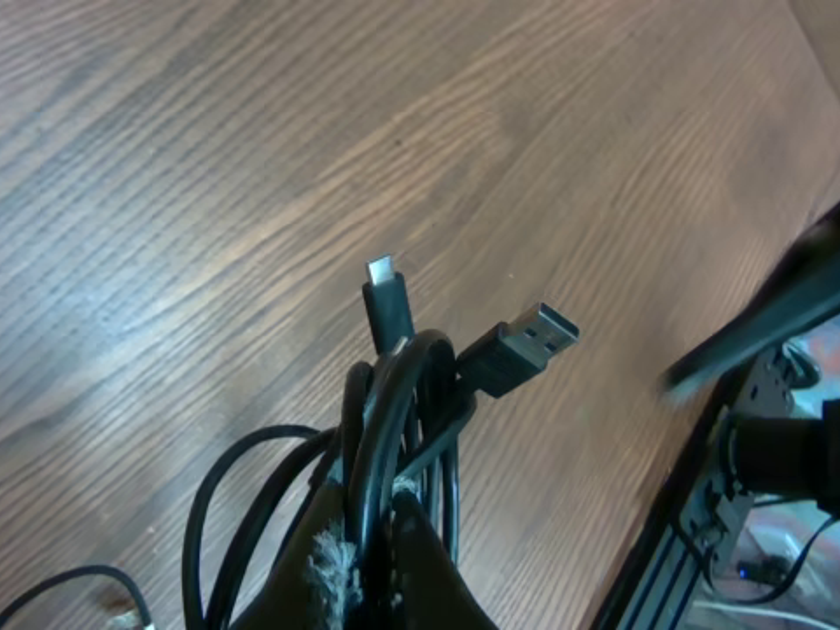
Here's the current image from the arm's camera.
physical length of the black USB plug at [506, 357]: 2.7 cm.
the black USB plug at [506, 357] physical width: 1.4 cm.
